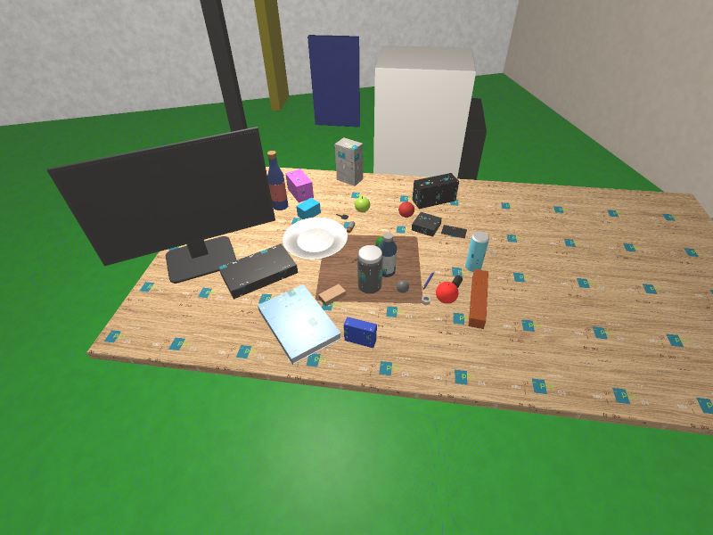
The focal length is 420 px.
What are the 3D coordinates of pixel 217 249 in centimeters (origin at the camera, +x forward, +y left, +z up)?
(145.3, 48.5, 6.4)

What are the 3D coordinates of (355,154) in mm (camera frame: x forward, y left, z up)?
(1644, 5, 443)

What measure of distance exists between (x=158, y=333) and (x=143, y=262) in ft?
5.487

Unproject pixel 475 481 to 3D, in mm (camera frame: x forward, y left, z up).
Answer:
(1695, -482, -869)

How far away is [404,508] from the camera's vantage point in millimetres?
1629

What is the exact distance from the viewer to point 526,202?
1638 millimetres

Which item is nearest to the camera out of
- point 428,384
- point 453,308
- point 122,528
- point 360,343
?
point 428,384

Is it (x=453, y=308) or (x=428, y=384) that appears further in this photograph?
(x=453, y=308)

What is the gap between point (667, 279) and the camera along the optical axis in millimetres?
1329

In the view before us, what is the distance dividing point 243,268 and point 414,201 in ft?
2.334

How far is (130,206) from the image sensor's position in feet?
3.961

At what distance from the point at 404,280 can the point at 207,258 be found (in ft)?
2.201

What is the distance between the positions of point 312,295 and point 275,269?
0.485 feet

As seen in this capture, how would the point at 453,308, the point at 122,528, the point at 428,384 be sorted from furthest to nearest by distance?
the point at 122,528 → the point at 453,308 → the point at 428,384

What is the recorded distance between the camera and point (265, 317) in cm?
121.2

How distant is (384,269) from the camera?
4.375ft

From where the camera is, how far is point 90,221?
1.188m

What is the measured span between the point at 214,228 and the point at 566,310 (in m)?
1.126

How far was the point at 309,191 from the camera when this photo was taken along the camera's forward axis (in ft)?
5.422

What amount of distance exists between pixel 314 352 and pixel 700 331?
1.093 meters

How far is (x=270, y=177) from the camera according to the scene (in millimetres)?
1531

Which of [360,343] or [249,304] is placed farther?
[249,304]
